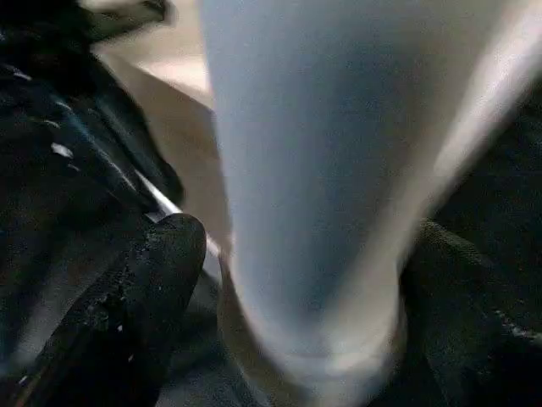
point (188,376) range from camera: 13.4 centimetres
